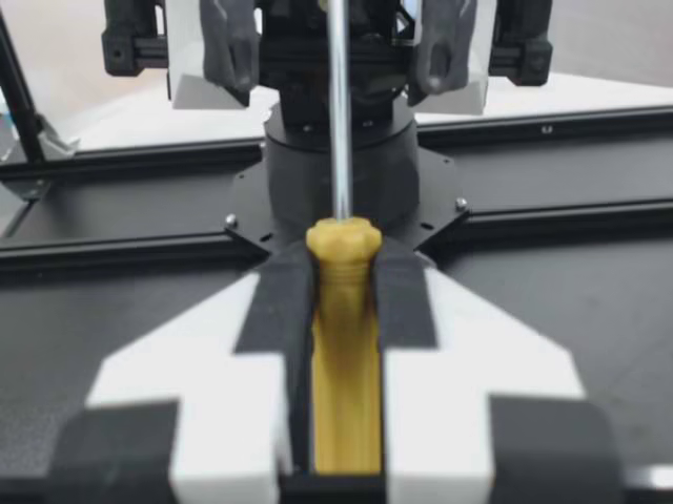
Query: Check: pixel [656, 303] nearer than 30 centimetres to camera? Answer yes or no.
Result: No
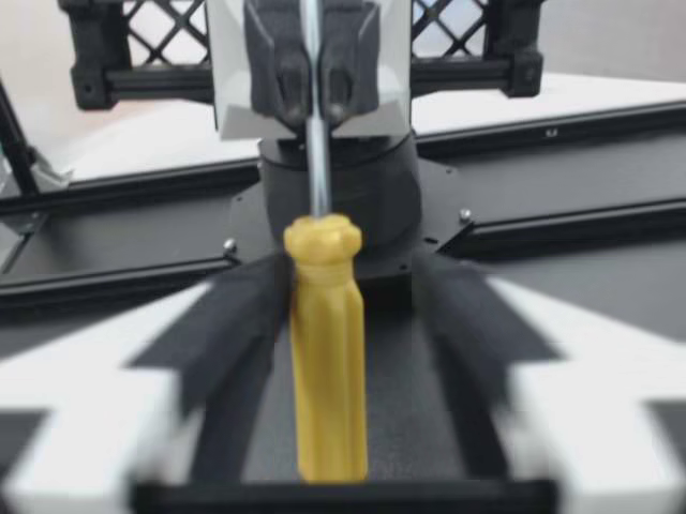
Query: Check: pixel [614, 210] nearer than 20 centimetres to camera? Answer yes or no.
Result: No
